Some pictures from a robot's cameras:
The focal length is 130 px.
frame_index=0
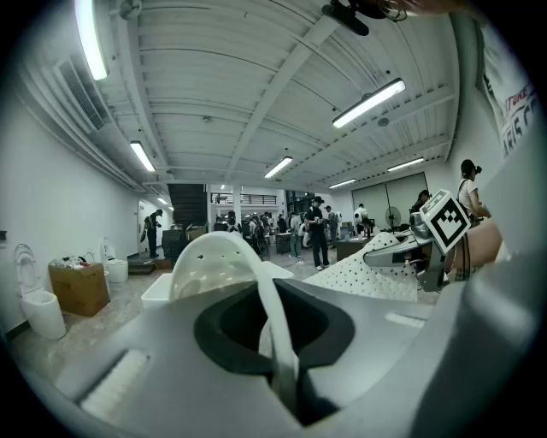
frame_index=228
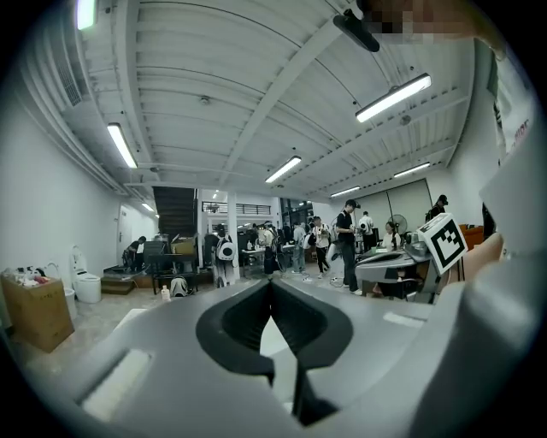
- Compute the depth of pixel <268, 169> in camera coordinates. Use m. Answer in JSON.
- {"value_m": 3.50}
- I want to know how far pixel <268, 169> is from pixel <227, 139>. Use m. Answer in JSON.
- {"value_m": 1.56}
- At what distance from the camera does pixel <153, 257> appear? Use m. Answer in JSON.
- {"value_m": 2.16}
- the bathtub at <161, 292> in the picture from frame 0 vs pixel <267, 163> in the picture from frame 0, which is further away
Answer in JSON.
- {"value": "pixel <267, 163> in the picture from frame 0"}
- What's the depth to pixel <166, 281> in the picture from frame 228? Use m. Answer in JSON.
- {"value_m": 2.40}
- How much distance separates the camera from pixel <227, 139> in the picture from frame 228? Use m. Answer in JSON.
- {"value_m": 2.14}
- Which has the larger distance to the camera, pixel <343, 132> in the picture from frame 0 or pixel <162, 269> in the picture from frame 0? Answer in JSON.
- {"value": "pixel <162, 269> in the picture from frame 0"}
